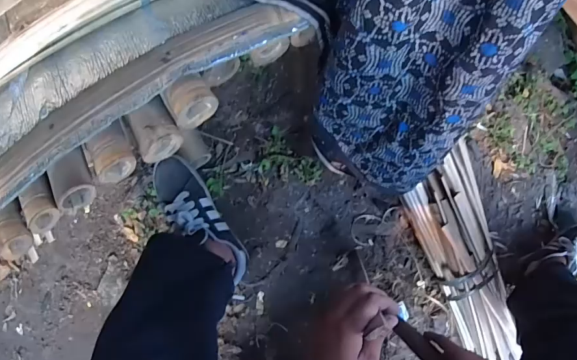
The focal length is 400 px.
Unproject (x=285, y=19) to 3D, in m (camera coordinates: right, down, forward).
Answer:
(-0.012, -0.177, 0.424)

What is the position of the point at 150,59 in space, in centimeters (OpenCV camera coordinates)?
(-14.7, -12.0, 38.1)

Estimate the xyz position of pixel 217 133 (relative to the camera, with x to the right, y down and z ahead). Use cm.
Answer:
(-15.6, -9.8, 85.5)

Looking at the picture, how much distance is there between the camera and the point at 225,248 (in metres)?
0.707

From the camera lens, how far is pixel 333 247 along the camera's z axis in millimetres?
844

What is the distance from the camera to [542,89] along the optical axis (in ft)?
3.036

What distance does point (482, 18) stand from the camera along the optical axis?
0.979 feet

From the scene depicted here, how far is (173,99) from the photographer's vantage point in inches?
14.63

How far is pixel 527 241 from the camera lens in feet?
2.898

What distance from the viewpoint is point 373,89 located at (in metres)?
0.442

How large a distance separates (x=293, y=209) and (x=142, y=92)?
0.504m

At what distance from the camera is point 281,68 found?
730mm

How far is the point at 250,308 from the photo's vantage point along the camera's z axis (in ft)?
2.668
